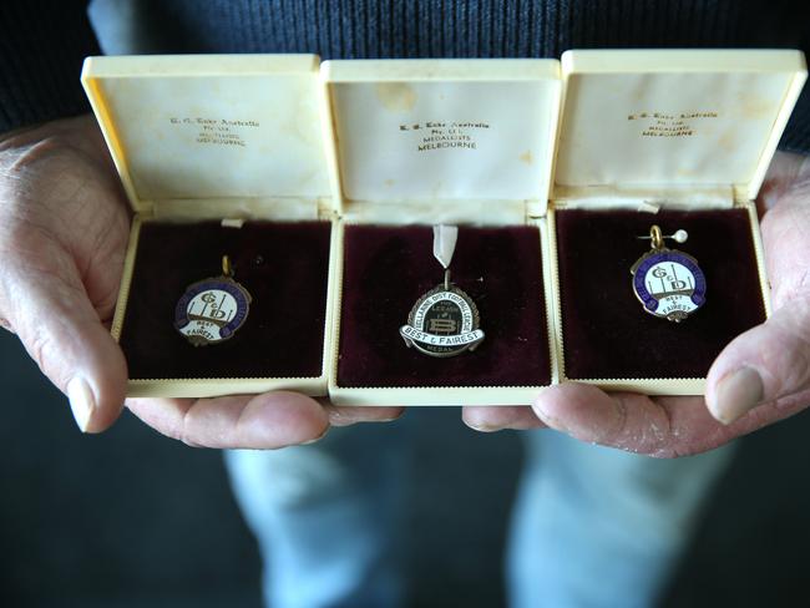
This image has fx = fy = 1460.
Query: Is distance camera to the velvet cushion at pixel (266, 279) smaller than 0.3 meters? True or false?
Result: false
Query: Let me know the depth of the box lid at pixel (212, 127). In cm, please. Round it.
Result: 49 centimeters
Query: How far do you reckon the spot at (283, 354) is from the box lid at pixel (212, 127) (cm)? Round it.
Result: 8 centimeters
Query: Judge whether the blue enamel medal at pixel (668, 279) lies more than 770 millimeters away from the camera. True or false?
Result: false
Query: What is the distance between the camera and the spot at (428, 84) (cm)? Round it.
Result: 47 centimeters
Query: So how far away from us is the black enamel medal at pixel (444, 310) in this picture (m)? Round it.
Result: 0.49 meters
